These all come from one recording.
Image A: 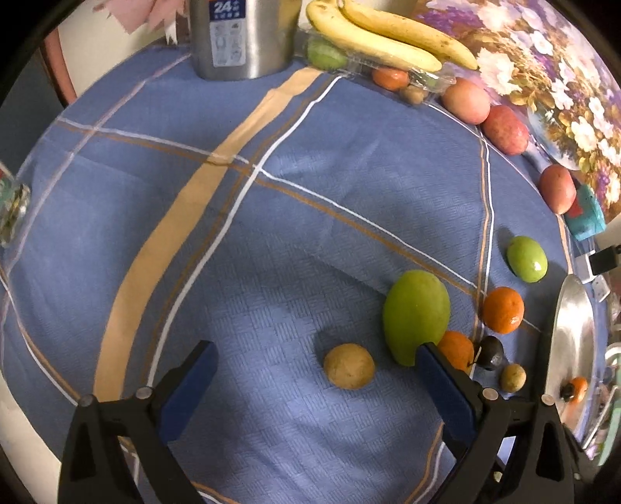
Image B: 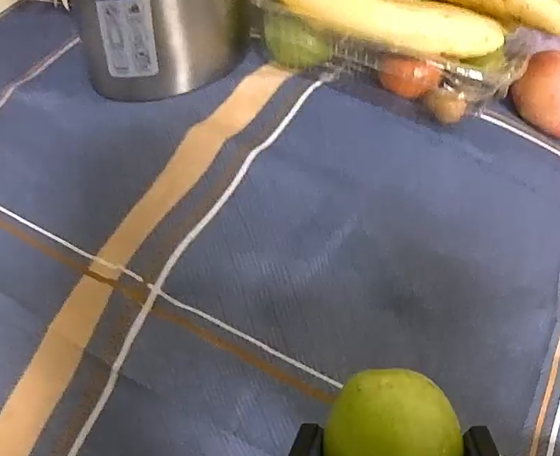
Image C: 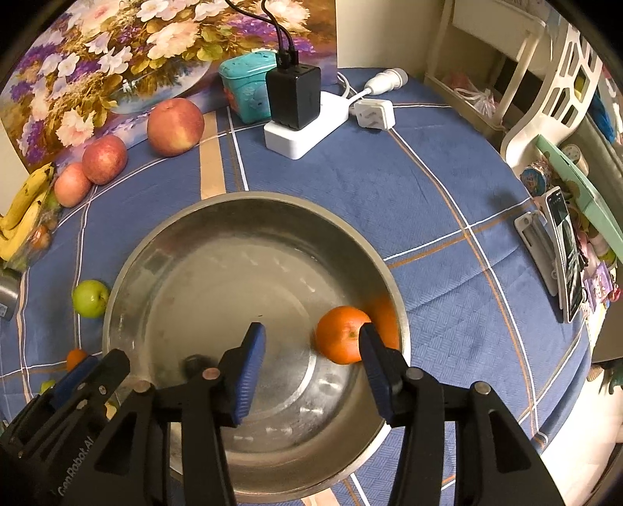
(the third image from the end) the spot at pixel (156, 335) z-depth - 11.3 cm.
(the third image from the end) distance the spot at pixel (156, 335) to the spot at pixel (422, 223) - 19.2 cm.
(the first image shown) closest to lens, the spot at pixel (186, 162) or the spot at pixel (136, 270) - The spot at pixel (136, 270).
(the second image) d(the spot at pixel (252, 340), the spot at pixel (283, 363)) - 1.7 cm.
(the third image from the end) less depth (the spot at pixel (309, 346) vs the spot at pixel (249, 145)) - The spot at pixel (309, 346).
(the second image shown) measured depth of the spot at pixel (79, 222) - 22.1 cm.
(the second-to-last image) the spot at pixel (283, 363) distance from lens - 17.7 cm.
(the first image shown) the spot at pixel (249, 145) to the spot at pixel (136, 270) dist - 11.9 cm.
